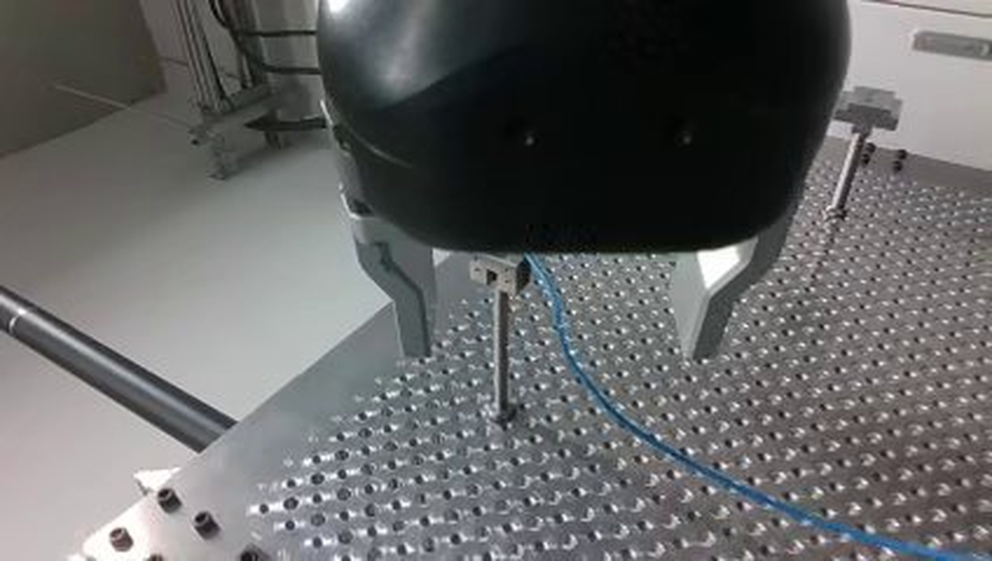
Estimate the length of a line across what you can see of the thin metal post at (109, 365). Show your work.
Physical size ≈ 2.8 cm
Opposite edges: (97, 388), (117, 354)
Size in the image = sqrt((117 - 97)^2 + (388 - 354)^2) = 39 px
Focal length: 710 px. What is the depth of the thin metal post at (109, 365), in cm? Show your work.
Depth = focal length * physical size / size in the image = 710 * 2.8 / 39 = 51.0 cm
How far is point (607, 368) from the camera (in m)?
0.477
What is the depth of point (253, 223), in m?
1.931
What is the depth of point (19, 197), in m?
2.065
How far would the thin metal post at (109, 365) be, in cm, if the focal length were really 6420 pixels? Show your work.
Depth = focal length * physical size / size in the image = 6420 * 2.8 / 39 = 460.9 cm
